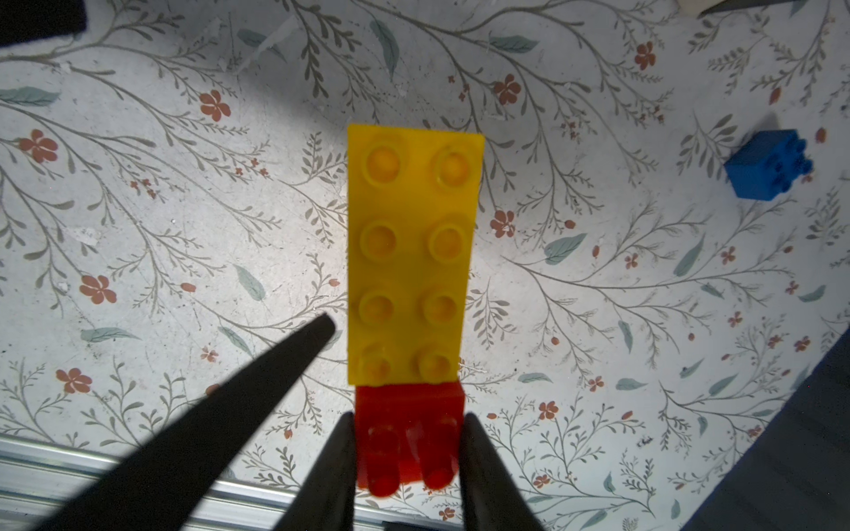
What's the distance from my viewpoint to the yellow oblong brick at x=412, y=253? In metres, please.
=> 0.076 m
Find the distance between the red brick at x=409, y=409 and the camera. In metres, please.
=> 0.085 m
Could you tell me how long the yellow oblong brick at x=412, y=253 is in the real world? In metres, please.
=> 0.064 m
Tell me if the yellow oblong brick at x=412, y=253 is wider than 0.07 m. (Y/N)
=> N
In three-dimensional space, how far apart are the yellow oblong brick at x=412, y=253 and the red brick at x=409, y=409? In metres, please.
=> 0.042 m
